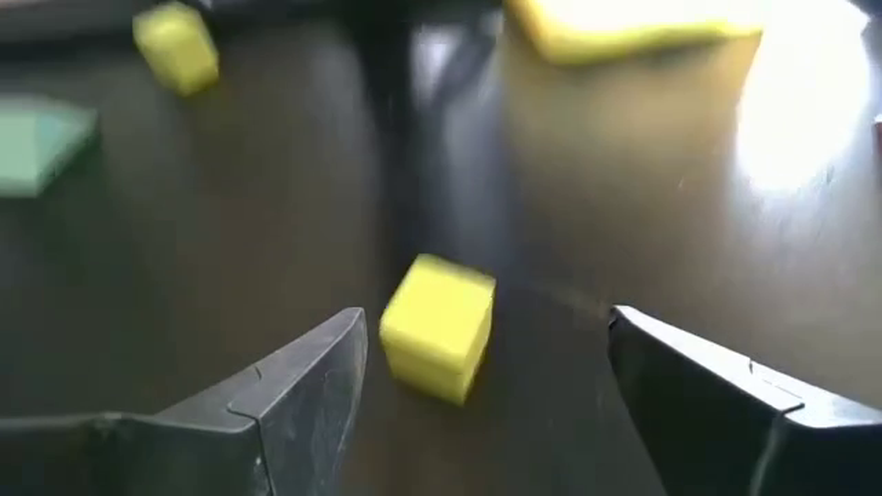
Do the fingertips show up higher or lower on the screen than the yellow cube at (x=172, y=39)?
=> Lower.
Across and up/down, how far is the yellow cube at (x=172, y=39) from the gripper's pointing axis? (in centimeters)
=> 17.5 centimeters left, 8.0 centimeters up.
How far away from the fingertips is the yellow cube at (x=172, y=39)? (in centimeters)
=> 27.3 centimeters.
